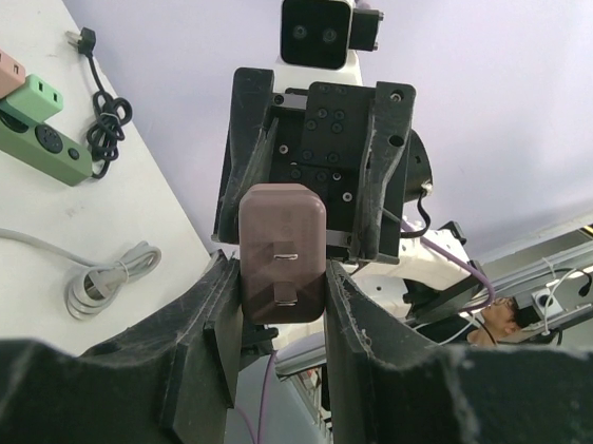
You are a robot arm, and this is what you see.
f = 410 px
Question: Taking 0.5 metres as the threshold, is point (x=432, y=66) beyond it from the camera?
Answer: yes

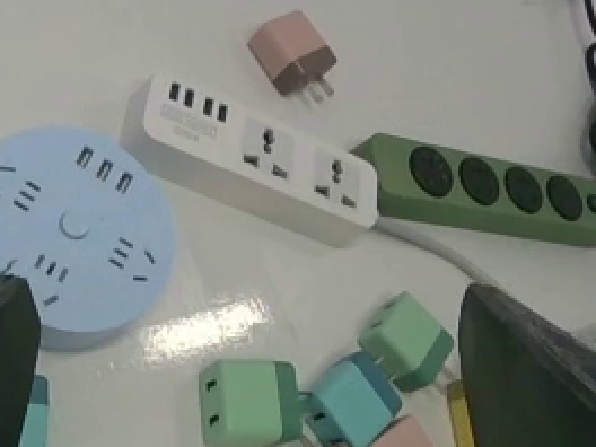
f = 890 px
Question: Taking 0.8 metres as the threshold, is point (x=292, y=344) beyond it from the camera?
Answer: no

